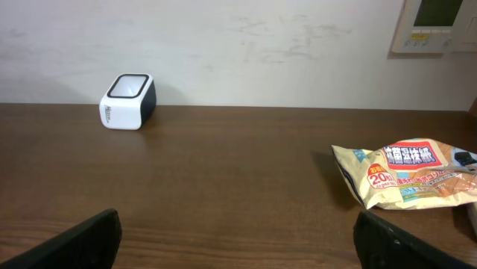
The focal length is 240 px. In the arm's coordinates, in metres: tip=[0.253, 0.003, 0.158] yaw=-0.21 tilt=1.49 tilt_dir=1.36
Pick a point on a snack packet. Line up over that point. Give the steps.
Snack packet: pixel (416, 175)
Where the gripper would land: below the picture
Error right in the picture ≈ 0.252 m
Error up in the picture ≈ 0.205 m
Picture right, in the arm's axes = (cos(yaw), sin(yaw)) = (cos(-0.21), sin(-0.21)) = (0.978, -0.208)
Picture up, in the arm's axes = (-sin(yaw), cos(yaw)) = (0.208, 0.978)
Move = error right * picture right + error up * picture up = 0.252 * (0.978, -0.208) + 0.205 * (0.208, 0.978) = (0.289, 0.148) m
Target = tip + move = (0.253, 0.003) + (0.289, 0.148) = (0.542, 0.151) m
Distance to move = sqrt(0.289^2 + 0.148^2) = 0.325 m
Lined up already (within 0.02 m)? 0.325 >= 0.02, so no
